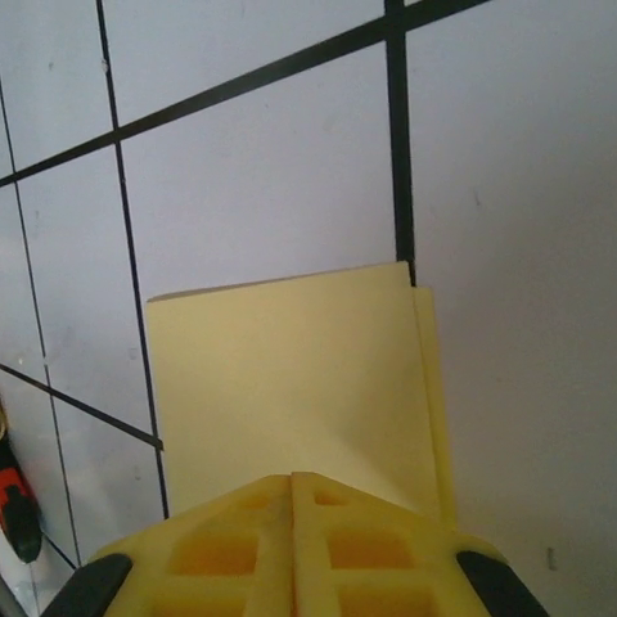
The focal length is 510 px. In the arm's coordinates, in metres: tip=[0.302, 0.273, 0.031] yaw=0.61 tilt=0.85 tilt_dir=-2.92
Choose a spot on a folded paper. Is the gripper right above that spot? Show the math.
Folded paper: pixel (280, 387)
Spot straight below the gripper: (358, 465)
Offset right in the picture ≈ -0.023 m
Offset up in the picture ≈ 0.012 m
Picture right, in the arm's axes = (cos(yaw), sin(yaw)) = (cos(0.61), sin(0.61)) = (0.820, 0.573)
Picture up, in the arm's axes = (-sin(yaw), cos(yaw)) = (-0.573, 0.820)
Move = offset right × picture right + offset up × picture up = -0.023 × (0.820, 0.573) + 0.012 × (-0.573, 0.820) = (-0.026, -0.003) m
Target = tip + move = (0.302, 0.273) + (-0.026, -0.003) = (0.276, 0.270) m
Length of the move = √((-0.026)² + (-0.003)²) = 0.026 m
Lined up (within 0.02 m)? 0.026 ≥ 0.02, so no
